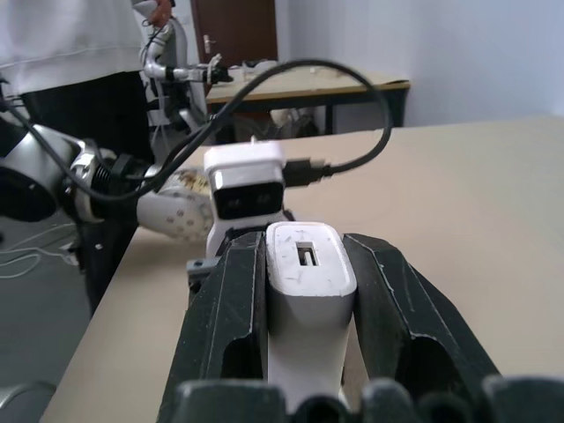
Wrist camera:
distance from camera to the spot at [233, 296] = 0.066 m.
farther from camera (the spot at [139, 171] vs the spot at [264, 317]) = The spot at [139, 171].
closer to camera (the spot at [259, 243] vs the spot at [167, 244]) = The spot at [259, 243].
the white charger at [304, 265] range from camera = 0.091 m.
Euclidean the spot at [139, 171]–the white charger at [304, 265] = 0.247 m.
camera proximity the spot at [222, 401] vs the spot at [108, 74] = The spot at [222, 401].
